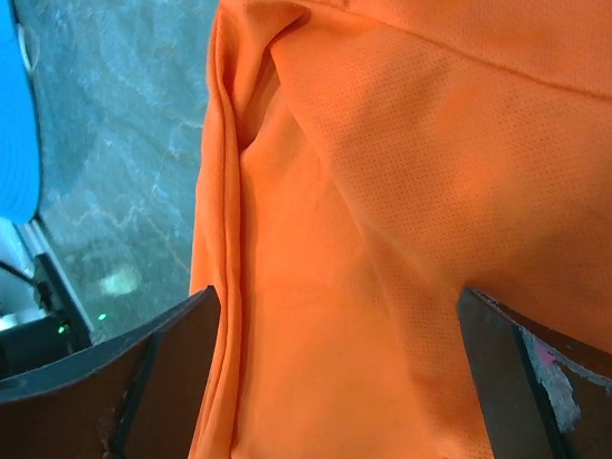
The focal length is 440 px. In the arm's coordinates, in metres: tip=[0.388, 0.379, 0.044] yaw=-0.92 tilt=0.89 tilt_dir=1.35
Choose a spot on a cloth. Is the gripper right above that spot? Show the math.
Cloth: pixel (426, 135)
Going straight down, the gripper lands at: (373, 285)
Offset right in the picture ≈ 0.018 m
Offset up in the picture ≈ 0.054 m
Picture right, in the arm's axes = (cos(yaw), sin(yaw)) = (cos(-0.92), sin(-0.92)) = (0.606, -0.796)
Picture up, in the arm's axes = (-sin(yaw), cos(yaw)) = (0.796, 0.606)
Move = offset right × picture right + offset up × picture up = 0.018 × (0.606, -0.796) + 0.054 × (0.796, 0.606) = (0.054, 0.018) m
Goal = tip + move = (0.388, 0.379) + (0.054, 0.018) = (0.442, 0.397) m
Distance to move = √(0.054² + 0.018²) = 0.057 m
Lined up (within 0.02 m)? 0.057 ≥ 0.02, so no
